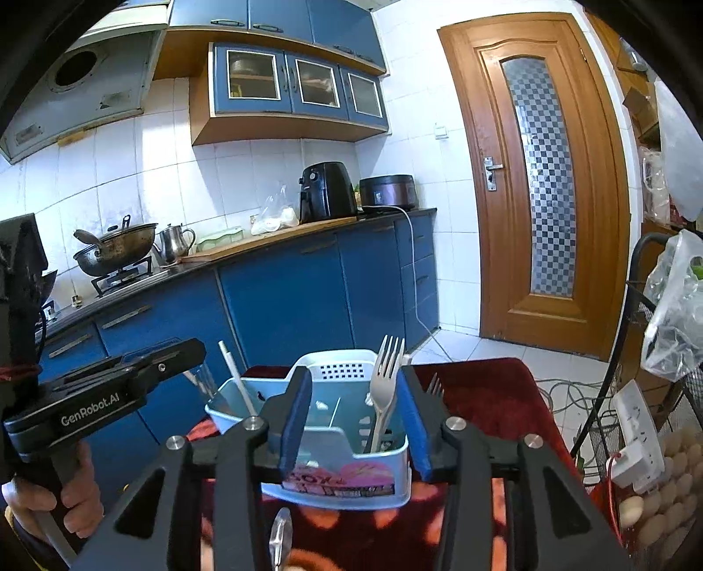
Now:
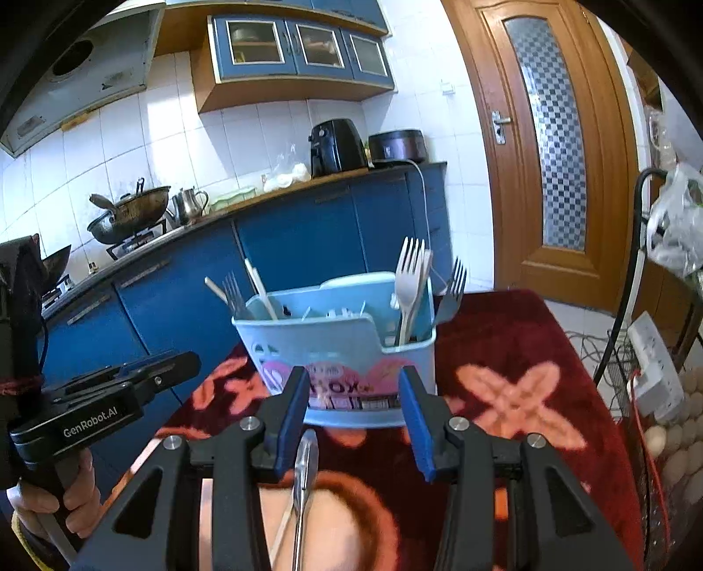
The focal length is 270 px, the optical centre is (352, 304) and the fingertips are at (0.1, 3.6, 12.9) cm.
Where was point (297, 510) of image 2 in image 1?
out of view
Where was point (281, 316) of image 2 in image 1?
[255, 402]
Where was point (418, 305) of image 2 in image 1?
[393, 407]
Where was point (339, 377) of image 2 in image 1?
[311, 472]
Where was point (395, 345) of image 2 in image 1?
[368, 448]
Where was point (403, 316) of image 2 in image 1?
[377, 416]
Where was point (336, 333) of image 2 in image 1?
[309, 439]
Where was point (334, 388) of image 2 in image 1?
[306, 478]
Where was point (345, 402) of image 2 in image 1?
[318, 489]
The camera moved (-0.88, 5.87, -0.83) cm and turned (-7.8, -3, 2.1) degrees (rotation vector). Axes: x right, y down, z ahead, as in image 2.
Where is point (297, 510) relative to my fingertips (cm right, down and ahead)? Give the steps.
Match in image 1: out of view, so can't triangulate
Estimated depth ≈ 18.3 cm
Right of the camera ≈ -4.9 cm
Down from the camera ≈ 18.1 cm
Offset = (right, down, depth) − fingertips = (-4.9, 18.1, 18.3) − (0.1, 3.6, 12.9) = (-5.0, 14.5, 5.4) cm
Is that point where the fingertips would close? no
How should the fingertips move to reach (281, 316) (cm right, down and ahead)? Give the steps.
Match in image 1: (255, 402)
Lens distortion: too large to triangulate
Estimated depth ≈ 30.3 cm
Right of the camera ≈ -8.2 cm
Down from the camera ≈ 1.4 cm
Offset = (right, down, depth) − fingertips = (-8.2, 1.4, 30.3) − (0.1, 3.6, 12.9) = (-8.3, -2.2, 17.4) cm
Is that point where the fingertips would close? no
